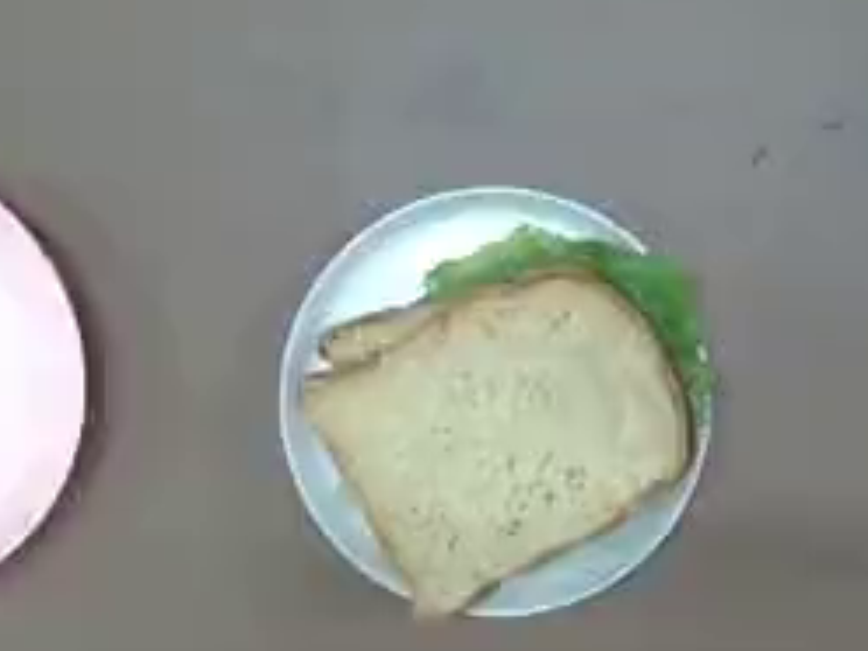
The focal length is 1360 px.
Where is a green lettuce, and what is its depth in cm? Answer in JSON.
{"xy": [663, 292], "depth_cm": 56.2}
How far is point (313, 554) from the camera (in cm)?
61.5
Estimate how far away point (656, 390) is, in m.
0.52
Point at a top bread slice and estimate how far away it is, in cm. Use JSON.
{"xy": [523, 421], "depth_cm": 53.2}
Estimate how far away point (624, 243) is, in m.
0.57
